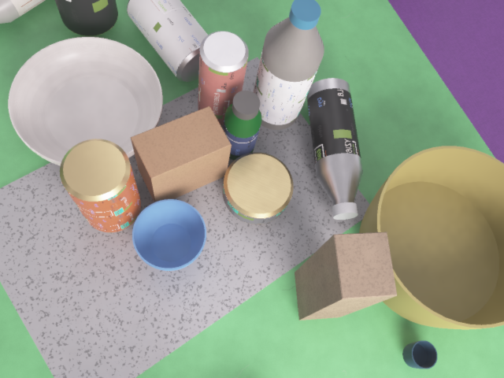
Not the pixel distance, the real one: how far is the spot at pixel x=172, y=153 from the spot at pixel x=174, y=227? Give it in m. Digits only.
0.11
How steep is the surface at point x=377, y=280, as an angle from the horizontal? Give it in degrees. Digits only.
0
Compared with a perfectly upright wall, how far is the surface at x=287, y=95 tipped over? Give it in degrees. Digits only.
0
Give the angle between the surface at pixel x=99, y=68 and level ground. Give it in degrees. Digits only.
29
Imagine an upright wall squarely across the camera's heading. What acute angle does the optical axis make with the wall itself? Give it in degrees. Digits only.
21
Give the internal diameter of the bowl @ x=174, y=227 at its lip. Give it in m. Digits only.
0.08
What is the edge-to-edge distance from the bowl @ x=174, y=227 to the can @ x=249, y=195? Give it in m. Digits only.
0.04
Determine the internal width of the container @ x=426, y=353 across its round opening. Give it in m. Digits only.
0.03
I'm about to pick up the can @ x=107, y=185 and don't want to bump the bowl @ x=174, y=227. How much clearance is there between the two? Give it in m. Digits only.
0.01
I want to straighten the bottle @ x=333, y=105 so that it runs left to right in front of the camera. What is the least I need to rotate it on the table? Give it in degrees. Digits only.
86
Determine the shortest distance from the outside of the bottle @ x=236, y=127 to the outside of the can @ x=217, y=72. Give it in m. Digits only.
0.01
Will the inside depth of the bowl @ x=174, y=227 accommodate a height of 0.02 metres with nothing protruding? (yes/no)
yes
